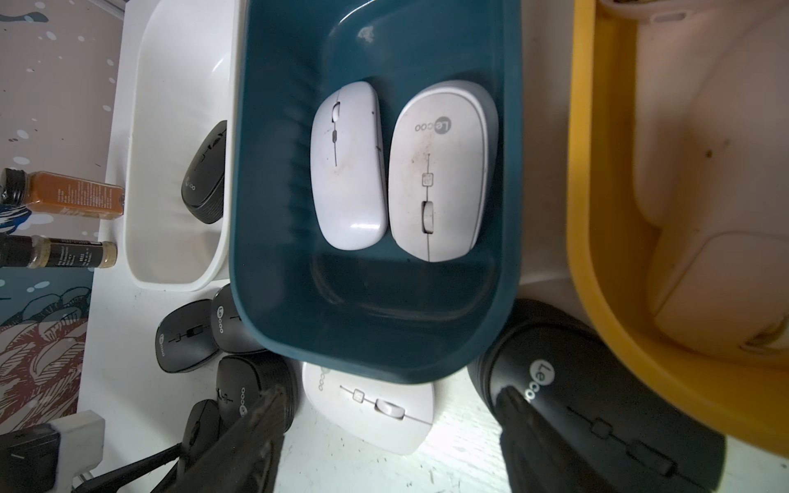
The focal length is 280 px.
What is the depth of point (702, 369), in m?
0.09
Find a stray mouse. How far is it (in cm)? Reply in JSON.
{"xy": [445, 139], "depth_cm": 14.4}
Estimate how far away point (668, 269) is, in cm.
10.0
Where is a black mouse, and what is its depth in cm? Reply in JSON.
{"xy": [187, 348], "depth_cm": 26.3}
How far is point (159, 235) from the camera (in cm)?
26.9
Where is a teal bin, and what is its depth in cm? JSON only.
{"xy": [371, 312], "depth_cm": 18.9}
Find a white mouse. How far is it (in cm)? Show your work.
Position in the image: (346, 155)
Edge pixels: (341, 88), (353, 250)
Apparent size = sqrt((353 - 341)**2 + (250 - 88)**2) = 162 px
Real size ~ 10.7 cm
Depth = focal length * real size / apparent size = 280 * 10.7 / 162 = 18.5 cm
